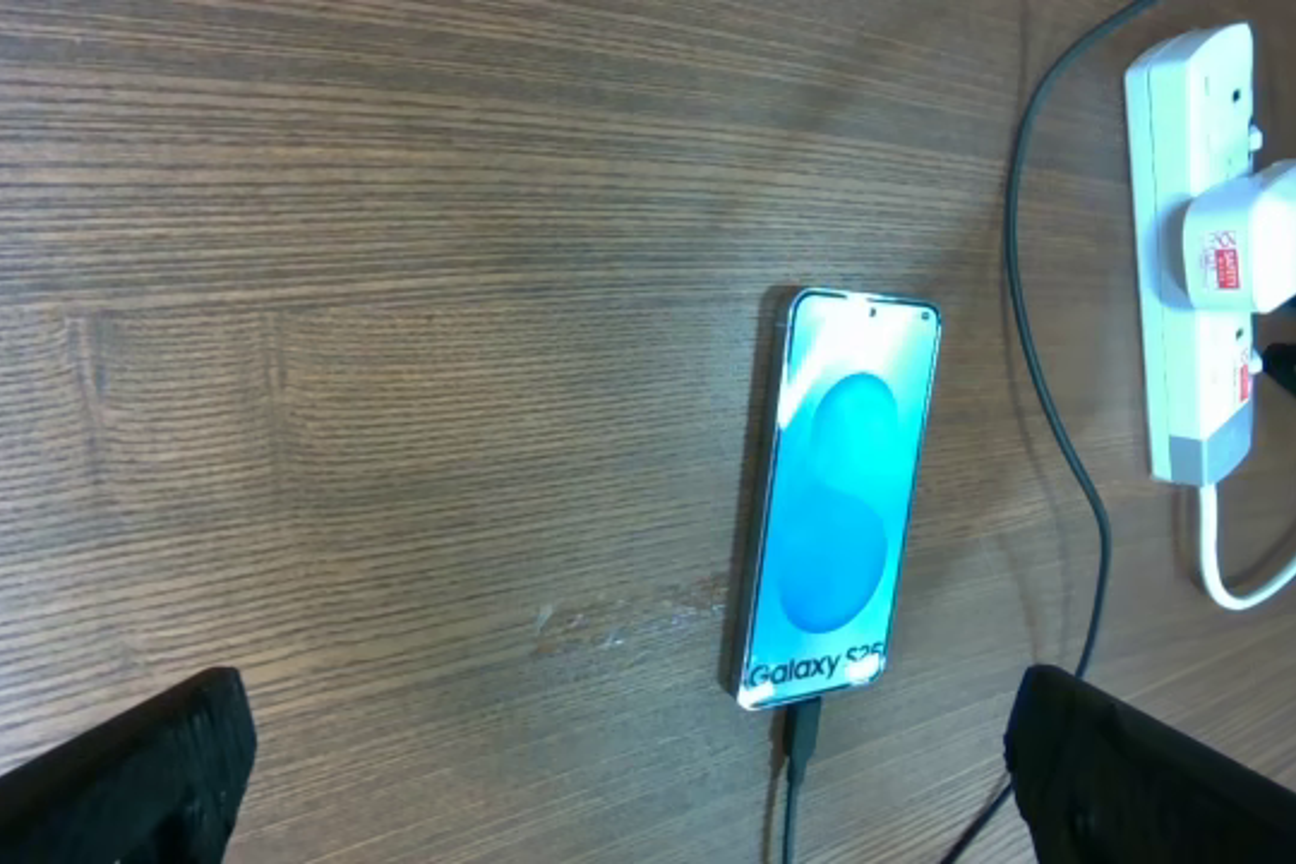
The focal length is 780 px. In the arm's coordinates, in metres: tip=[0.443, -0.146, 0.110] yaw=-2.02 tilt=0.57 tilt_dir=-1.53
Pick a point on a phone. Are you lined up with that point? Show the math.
Phone: at (855, 368)
Going straight down, the gripper lands at: (398, 479)
Gap right in the picture ≈ 0.150 m
Gap up in the picture ≈ 0.022 m
Picture right, in the arm's axes = (cos(yaw), sin(yaw)) = (cos(-2.02), sin(-2.02)) = (-0.434, -0.901)
Picture up, in the arm's axes = (-sin(yaw), cos(yaw)) = (0.901, -0.434)
Move = gap right × picture right + gap up × picture up = 0.150 × (-0.434, -0.901) + 0.022 × (0.901, -0.434) = (-0.045, -0.145) m
Goal = tip + move = (0.443, -0.146) + (-0.045, -0.145) = (0.398, -0.291) m
Length of the move = √((-0.045)² + (-0.145)²) = 0.152 m
Lined up (within 0.02 m)? 0.152 ≥ 0.02, so no
